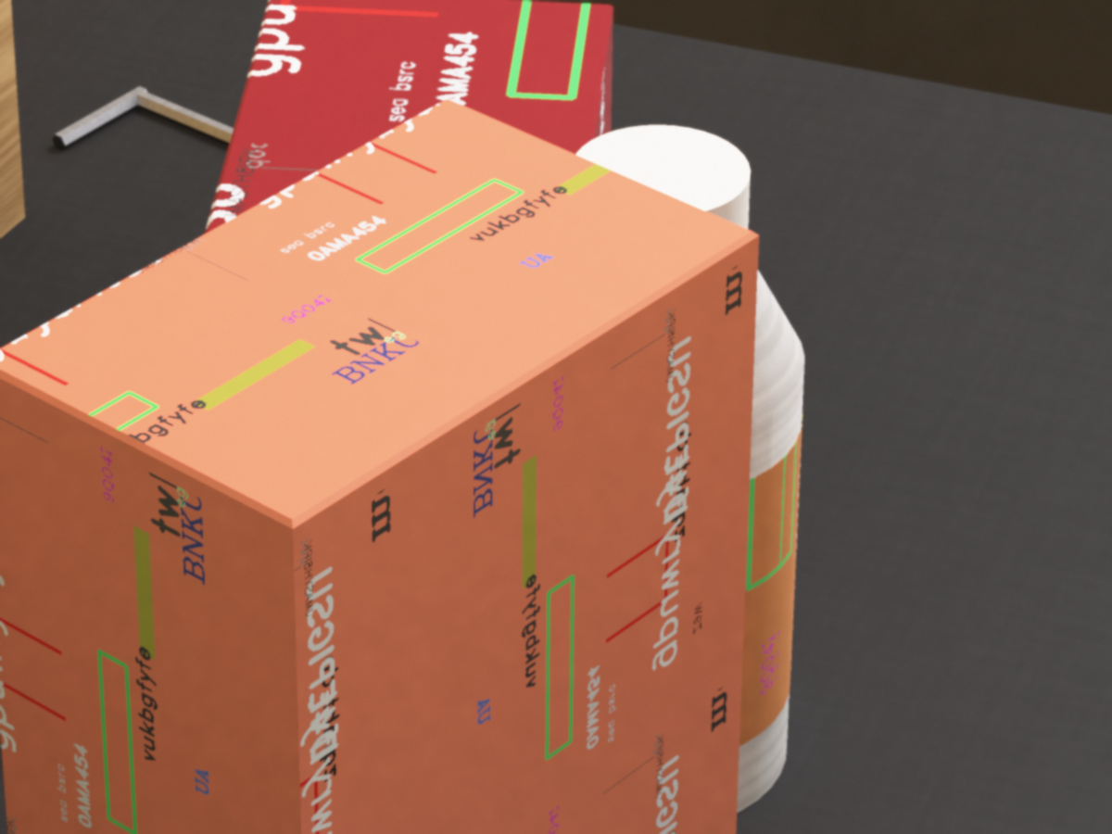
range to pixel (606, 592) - 69.0 cm.
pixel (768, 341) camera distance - 77.6 cm.
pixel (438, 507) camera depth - 64.6 cm.
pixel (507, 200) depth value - 69.2 cm.
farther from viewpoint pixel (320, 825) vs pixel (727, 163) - Pixel (727, 163).
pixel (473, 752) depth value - 67.7 cm.
